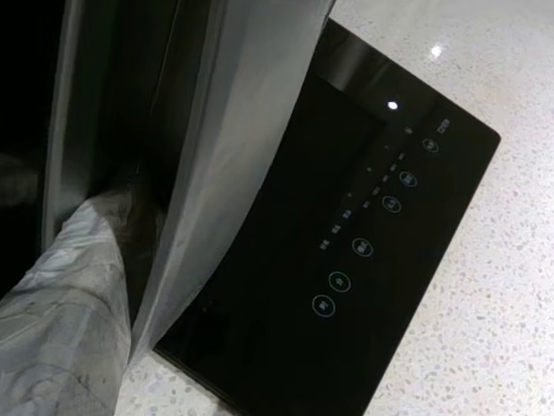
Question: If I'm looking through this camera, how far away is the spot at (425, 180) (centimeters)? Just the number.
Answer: 39.1

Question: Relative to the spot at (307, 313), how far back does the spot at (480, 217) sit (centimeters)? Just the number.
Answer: 10.3

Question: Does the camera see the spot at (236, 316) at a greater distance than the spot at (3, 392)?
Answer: Yes

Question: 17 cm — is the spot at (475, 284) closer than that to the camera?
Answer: No

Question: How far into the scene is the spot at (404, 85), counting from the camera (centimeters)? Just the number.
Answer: 44.9

